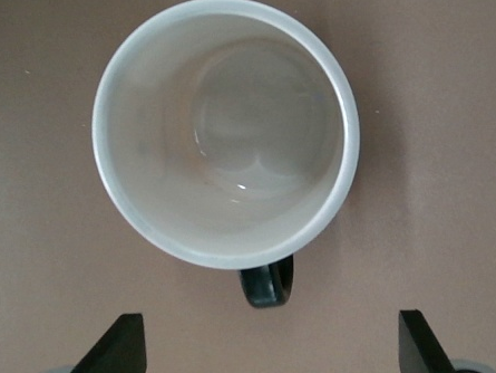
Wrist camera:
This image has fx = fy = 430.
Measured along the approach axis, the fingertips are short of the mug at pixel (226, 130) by 8.0 cm.
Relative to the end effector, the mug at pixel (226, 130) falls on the left.
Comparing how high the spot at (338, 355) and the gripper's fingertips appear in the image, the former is lower.
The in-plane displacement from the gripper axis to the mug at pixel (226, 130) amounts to 2.9 cm to the left and 6.7 cm up.
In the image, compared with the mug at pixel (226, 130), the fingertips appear lower.
